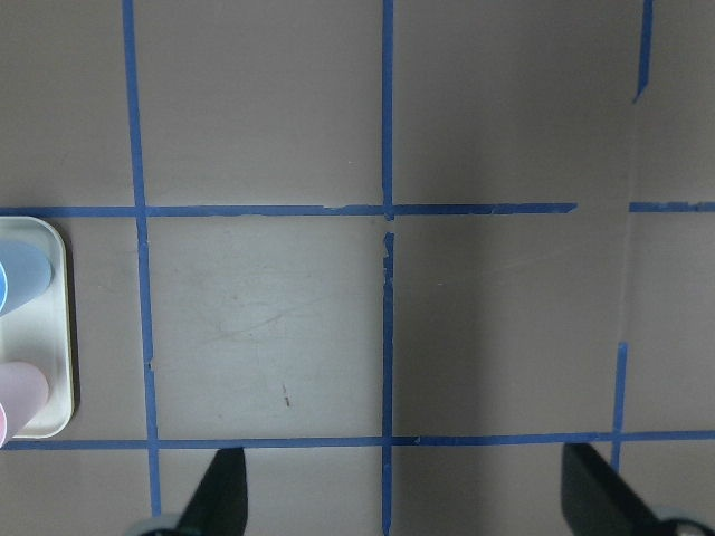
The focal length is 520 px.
gripper centering move for the light blue cup = Left by 0.31 meters, then up by 0.02 meters
the light blue cup approach depth from the gripper tips = 0.30 meters
